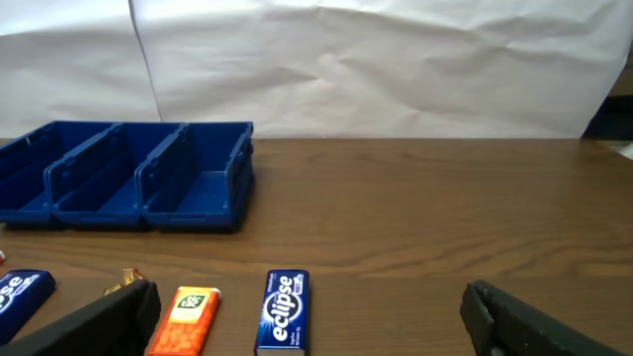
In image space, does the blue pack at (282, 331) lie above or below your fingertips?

Below.

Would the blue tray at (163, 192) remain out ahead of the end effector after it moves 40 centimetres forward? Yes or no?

No.

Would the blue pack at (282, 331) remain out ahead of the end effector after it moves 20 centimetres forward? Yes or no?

No.

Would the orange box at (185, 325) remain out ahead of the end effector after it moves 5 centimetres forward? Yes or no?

Yes.

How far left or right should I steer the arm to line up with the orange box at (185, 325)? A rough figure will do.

Left: 0.11 metres.

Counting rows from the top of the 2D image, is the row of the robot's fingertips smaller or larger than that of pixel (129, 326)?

Smaller.

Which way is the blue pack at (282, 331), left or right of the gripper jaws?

Left.

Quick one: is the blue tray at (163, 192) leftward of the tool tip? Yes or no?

Yes.

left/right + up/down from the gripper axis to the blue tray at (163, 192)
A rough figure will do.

Left: 0.18 metres and down: 0.12 metres.

